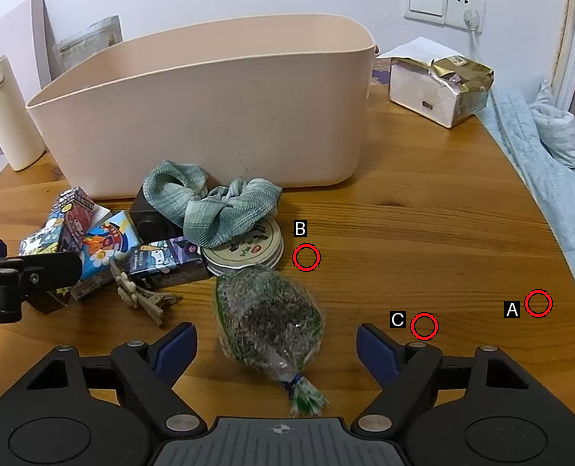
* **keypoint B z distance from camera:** 220 mm.
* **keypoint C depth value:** 178 mm.
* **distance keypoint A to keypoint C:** 99 mm.
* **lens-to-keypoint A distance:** 179 mm.
